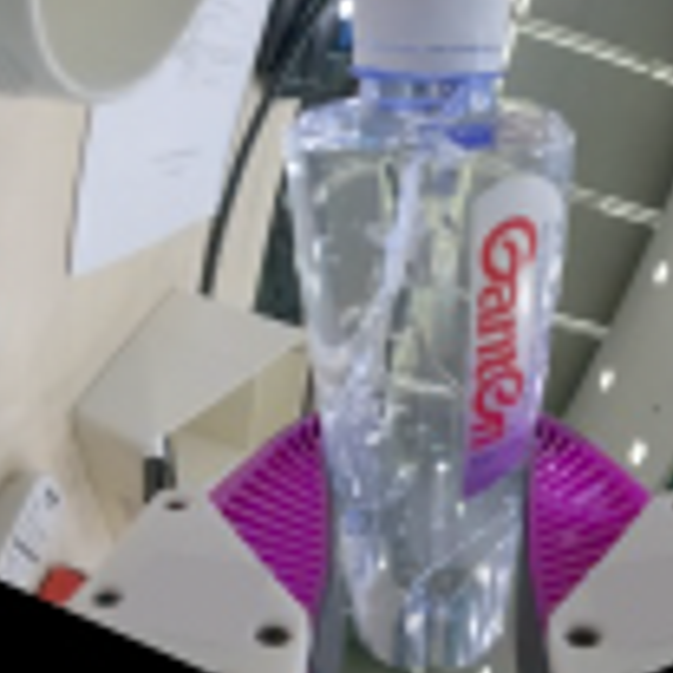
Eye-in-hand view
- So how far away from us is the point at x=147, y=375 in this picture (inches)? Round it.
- 15 inches
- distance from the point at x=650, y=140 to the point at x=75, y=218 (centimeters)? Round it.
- 541 centimeters
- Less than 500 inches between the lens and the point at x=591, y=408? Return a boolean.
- true
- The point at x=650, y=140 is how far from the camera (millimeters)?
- 4456 millimeters
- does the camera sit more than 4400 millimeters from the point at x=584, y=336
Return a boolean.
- true
